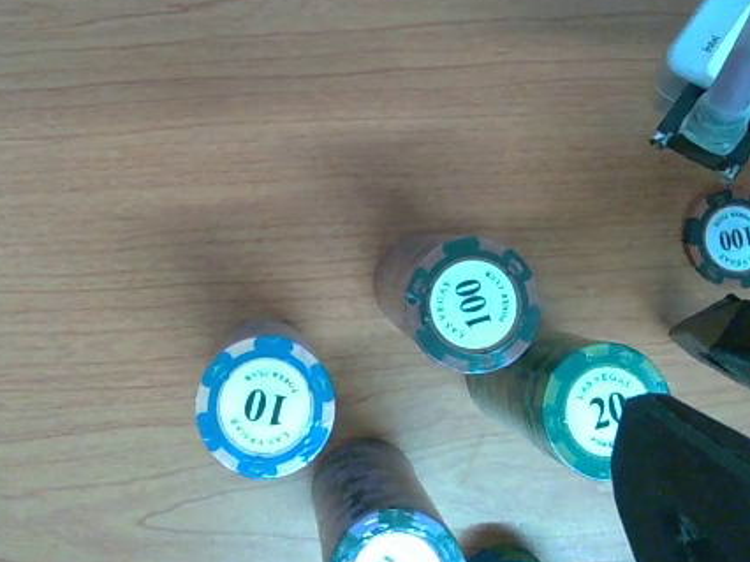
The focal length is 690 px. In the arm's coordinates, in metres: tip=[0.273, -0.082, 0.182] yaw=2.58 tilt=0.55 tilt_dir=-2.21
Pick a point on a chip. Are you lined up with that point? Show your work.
Chip: at (733, 238)
Where the gripper would land: (283, 349)
Error right in the picture: about 0.180 m
Error up in the picture: about 0.034 m
Picture right, in the arm's axes = (cos(yaw), sin(yaw)) = (cos(2.58), sin(2.58)) = (-0.846, 0.533)
Picture up, in the arm's axes = (-sin(yaw), cos(yaw)) = (-0.533, -0.846)
Move = error right * picture right + error up * picture up = 0.180 * (-0.846, 0.533) + 0.034 * (-0.533, -0.846) = (-0.170, 0.067) m
Goal = tip + move = (0.273, -0.082) + (-0.170, 0.067) = (0.103, -0.015) m
Distance to move = sqrt((-0.170)^2 + 0.067^2) = 0.183 m
Lined up (within 0.02 m)? 0.183 >= 0.02, so no
